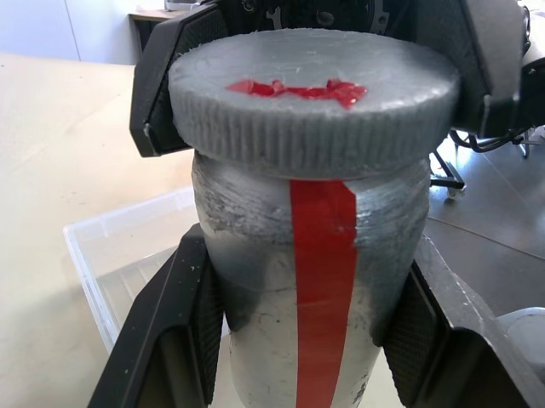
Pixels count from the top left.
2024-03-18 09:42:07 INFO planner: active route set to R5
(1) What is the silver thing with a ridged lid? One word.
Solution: Jar
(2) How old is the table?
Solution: I can't tell its age from the photo.
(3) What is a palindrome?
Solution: It's a word or phrase that reads the same forwards and backwards.
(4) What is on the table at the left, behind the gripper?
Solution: It's a clear plastic tray.
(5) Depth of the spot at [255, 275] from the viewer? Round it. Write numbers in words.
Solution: six centimetres
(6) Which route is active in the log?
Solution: Route R5
